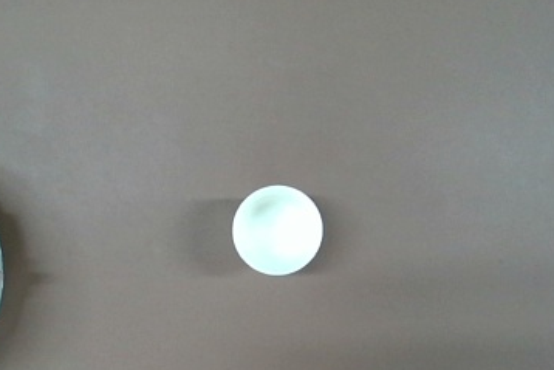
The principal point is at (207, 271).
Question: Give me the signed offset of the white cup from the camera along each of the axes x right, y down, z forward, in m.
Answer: (0.064, -0.046, 0.562)

